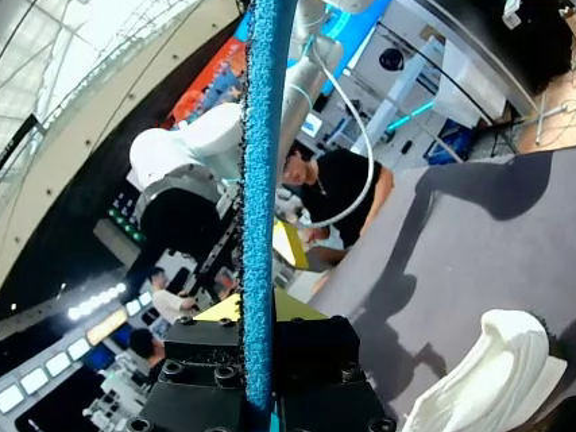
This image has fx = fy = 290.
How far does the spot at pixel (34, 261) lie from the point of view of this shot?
432.8 cm
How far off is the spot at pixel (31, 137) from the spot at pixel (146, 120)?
275.4 cm
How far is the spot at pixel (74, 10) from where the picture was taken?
306.4 cm
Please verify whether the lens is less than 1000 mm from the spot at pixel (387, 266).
Yes
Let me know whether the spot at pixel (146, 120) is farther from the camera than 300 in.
No
